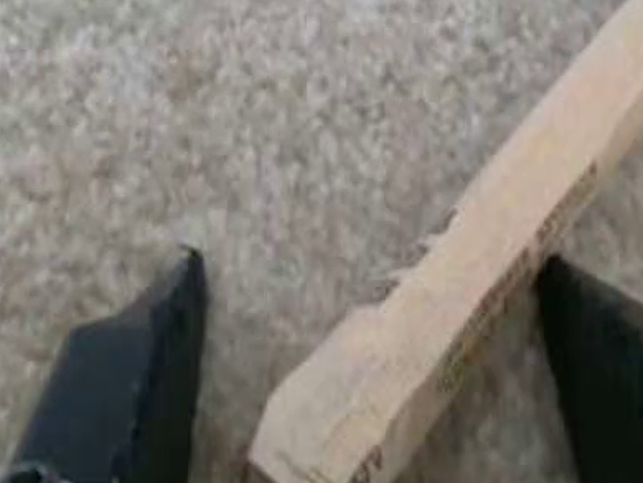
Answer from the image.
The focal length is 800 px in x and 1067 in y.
[request] Are the camera and the wooden stick at (x=571, y=144) separated by more than 6 centimetres?
[reply] Yes.
[request] Verify: the surface at (x=172, y=312) has smaller depth from the camera than the surface at (x=502, y=61).
[reply] Yes.
[request] Between the wooden stick at (x=571, y=144) and the surface at (x=215, y=327), what's the distance (centimetres)? No need to be exact. Just the number.
[reply] 6
[request] For the log: distance between the surface at (x=502, y=61) and the surface at (x=99, y=332) (centimetres)? No need to be exact. Just the number.
[reply] 11
